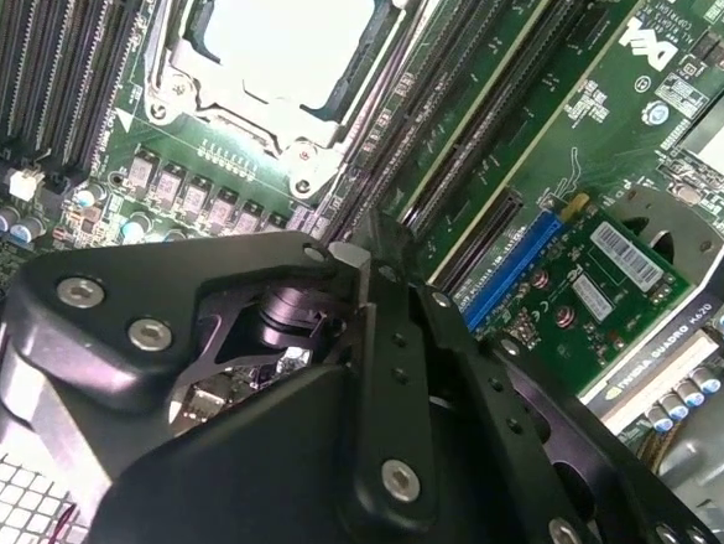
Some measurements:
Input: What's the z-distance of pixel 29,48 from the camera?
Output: Seen from the camera, pixel 29,48 lies at a depth of 0.154 meters.
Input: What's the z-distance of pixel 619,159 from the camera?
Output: Seen from the camera, pixel 619,159 lies at a depth of 0.176 meters.
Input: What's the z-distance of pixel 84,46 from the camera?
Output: Seen from the camera, pixel 84,46 lies at a depth of 0.155 meters.
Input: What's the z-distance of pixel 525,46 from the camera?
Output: Seen from the camera, pixel 525,46 lies at a depth of 0.155 meters.
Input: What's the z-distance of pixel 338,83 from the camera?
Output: Seen from the camera, pixel 338,83 lies at a depth of 0.157 meters.
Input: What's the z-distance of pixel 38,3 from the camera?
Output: Seen from the camera, pixel 38,3 lies at a depth of 0.148 meters.
